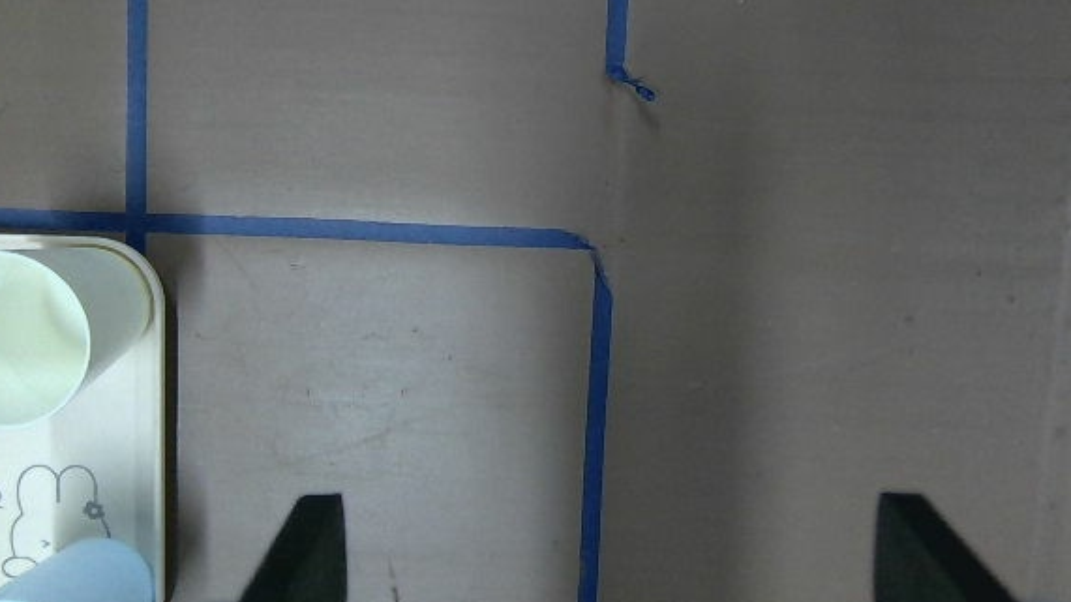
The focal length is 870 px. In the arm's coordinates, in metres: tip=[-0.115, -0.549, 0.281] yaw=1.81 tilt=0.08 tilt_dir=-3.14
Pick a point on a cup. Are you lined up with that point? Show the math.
Cup: pixel (40, 321)
Where the gripper would land: (569, 289)
Offset right in the picture ≈ -0.273 m
Offset up in the picture ≈ -0.011 m
Picture right, in the arm's axes = (cos(yaw), sin(yaw)) = (cos(1.81), sin(1.81)) = (-0.237, 0.972)
Picture up, in the arm's axes = (-sin(yaw), cos(yaw)) = (-0.972, -0.237)
Move = offset right × picture right + offset up × picture up = -0.273 × (-0.237, 0.972) + (-0.011) × (-0.972, -0.237) = (0.075, -0.263) m
Goal = tip + move = (-0.115, -0.549) + (0.075, -0.263) = (-0.040, -0.812) m
Length of the move = √(0.075² + (-0.263)²) = 0.273 m
Lined up (within 0.02 m)? 0.273 ≥ 0.02, so no
